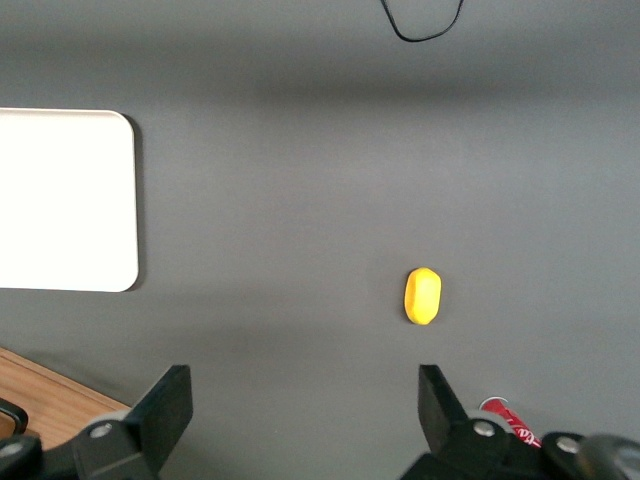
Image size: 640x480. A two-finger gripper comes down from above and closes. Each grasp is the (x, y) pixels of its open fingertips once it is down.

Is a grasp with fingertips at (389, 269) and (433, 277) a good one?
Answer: No

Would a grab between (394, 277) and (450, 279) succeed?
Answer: Yes

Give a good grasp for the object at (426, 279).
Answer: [[397, 293], [442, 295]]

